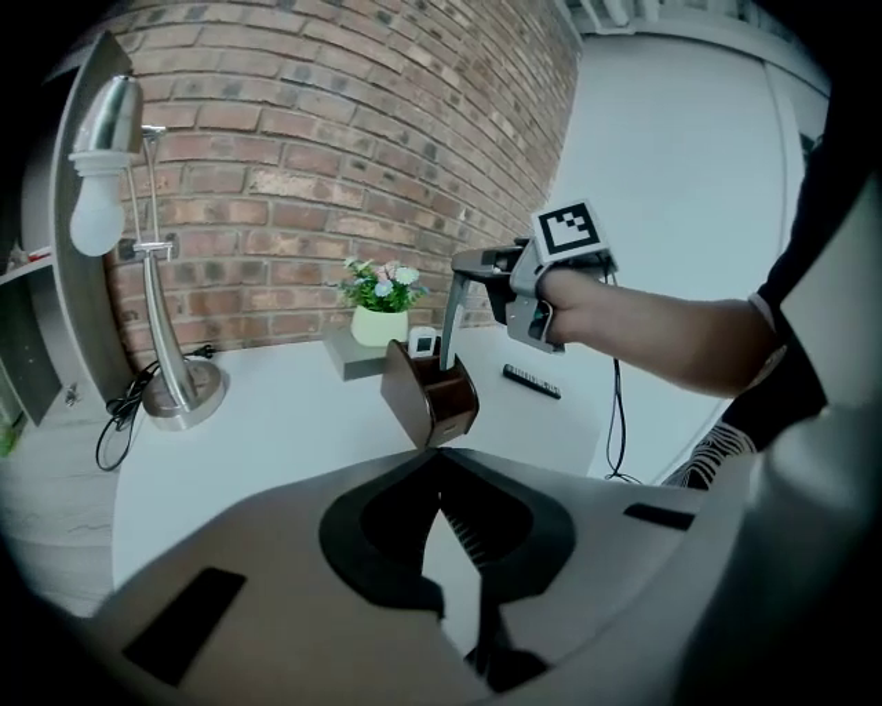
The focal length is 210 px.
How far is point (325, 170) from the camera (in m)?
0.309
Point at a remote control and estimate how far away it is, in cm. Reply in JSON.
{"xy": [513, 374], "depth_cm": 57.0}
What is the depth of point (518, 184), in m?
0.649
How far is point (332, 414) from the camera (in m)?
0.316
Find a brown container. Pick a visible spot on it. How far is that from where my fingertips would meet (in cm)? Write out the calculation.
Where the fingertips would meet: at (452, 446), depth ≈ 11.0 cm
Brown container: at (443, 419), depth ≈ 29.1 cm
Forward = object depth - fingertip depth = 29.1 - 11.0 = 18.1 cm
Right of the fingertips ≈ -0.1 cm
Down from the fingertips ≈ 4.7 cm
Total distance = sqrt(forward^2 + right^2 + down^2) = sqrt(18.1^2 + (-0.1)^2 + 4.7^2) = 18.7 cm
